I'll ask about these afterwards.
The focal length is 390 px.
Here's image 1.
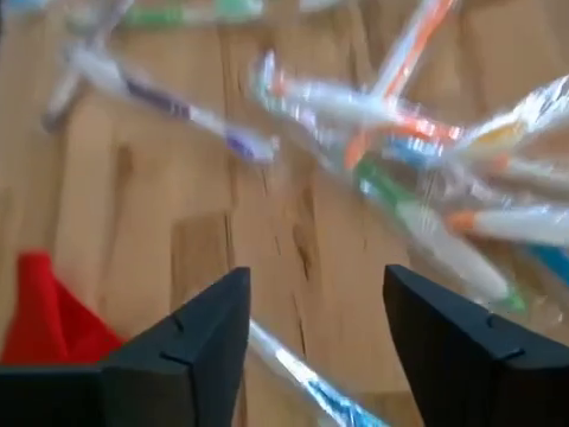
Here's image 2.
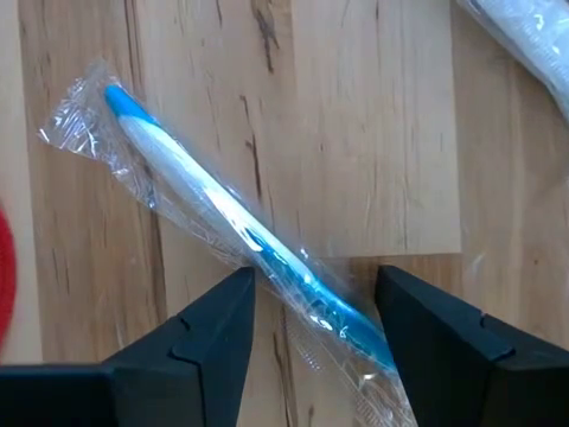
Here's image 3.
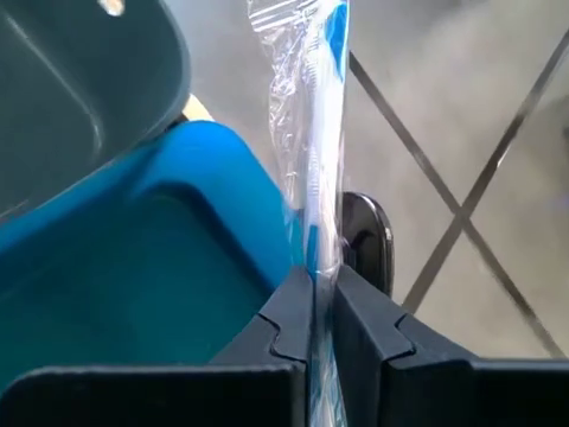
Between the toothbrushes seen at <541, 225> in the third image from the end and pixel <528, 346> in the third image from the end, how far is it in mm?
Roughly 123 mm in a straight line.
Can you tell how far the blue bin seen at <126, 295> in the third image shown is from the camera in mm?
Its depth is about 176 mm.
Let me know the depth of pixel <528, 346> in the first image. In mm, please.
That's 61 mm.
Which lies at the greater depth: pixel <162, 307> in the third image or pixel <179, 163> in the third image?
Pixel <162, 307> in the third image is further.
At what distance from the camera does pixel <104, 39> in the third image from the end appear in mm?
296 mm.
